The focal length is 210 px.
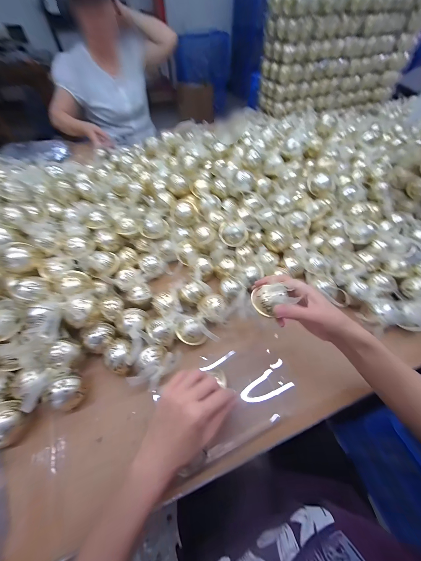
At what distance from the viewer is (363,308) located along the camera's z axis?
16.51 inches

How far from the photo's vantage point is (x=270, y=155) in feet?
1.802

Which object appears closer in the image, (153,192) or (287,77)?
(153,192)

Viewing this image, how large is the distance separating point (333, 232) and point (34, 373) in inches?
25.61

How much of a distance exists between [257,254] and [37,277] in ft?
1.431

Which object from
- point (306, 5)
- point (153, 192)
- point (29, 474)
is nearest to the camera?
point (29, 474)

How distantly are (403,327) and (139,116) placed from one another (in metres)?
1.423

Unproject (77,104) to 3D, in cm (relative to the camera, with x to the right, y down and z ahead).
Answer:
(-62.0, -82.2, 96.0)

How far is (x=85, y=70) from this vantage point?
0.916 metres

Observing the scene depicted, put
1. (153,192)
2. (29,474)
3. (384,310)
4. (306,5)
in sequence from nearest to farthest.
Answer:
1. (29,474)
2. (384,310)
3. (153,192)
4. (306,5)

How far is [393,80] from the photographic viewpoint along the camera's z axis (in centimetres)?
103.3

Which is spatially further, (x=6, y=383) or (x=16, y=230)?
(x=16, y=230)

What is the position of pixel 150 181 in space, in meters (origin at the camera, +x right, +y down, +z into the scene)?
(-0.169, -0.278, 0.572)

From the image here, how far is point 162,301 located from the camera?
388 millimetres

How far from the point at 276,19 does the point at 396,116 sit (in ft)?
2.501

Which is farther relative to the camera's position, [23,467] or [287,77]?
[287,77]

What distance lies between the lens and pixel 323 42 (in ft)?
2.660

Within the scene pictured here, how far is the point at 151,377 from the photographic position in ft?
1.047

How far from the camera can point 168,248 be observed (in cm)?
48.1

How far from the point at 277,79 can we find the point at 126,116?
72.9 cm

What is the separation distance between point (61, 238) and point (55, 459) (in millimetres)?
367

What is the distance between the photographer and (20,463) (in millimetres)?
296

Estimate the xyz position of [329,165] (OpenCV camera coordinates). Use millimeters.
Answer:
(317, -305, 545)
